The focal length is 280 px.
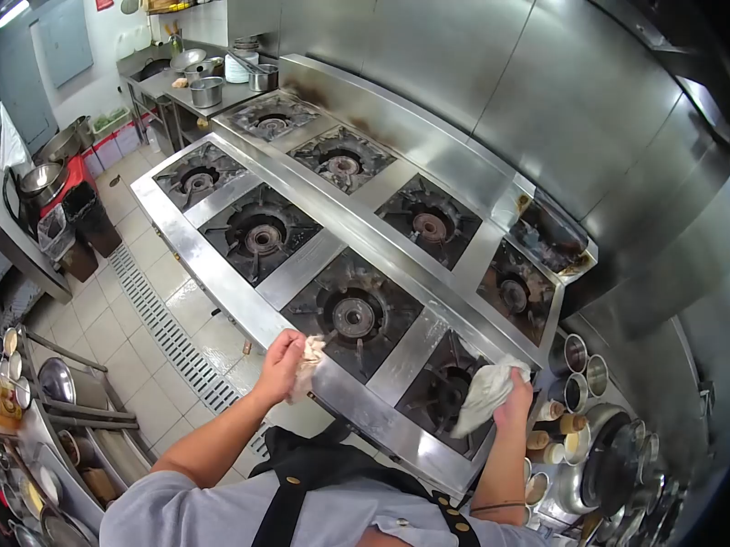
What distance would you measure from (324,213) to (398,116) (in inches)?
21.20

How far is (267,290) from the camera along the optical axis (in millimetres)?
760

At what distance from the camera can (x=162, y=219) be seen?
0.79 meters

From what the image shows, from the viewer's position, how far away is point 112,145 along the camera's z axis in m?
1.67

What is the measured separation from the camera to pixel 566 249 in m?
0.85

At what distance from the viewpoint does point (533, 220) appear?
0.86 m

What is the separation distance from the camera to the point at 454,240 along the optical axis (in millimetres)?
899

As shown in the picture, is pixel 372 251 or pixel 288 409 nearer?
pixel 372 251

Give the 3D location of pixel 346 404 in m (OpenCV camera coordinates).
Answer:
(-0.044, 0.337, 0.667)

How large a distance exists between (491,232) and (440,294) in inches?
12.93

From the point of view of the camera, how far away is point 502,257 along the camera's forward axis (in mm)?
922

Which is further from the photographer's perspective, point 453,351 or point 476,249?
point 476,249

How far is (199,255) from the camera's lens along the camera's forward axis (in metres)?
0.77

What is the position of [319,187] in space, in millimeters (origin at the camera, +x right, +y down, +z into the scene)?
(-153, -291, 915)

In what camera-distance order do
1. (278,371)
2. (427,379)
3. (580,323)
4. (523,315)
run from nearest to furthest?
(278,371), (427,379), (523,315), (580,323)

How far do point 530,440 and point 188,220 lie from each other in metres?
1.29

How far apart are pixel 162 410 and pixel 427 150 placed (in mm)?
1878

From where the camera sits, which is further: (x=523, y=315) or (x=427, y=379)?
(x=523, y=315)

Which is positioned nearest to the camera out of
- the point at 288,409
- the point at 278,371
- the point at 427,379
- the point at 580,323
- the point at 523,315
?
the point at 278,371

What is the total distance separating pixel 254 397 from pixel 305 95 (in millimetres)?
1260

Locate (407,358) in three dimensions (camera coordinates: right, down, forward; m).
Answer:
(0.119, 0.236, 0.754)

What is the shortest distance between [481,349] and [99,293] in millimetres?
2279

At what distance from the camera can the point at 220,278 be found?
0.75 m
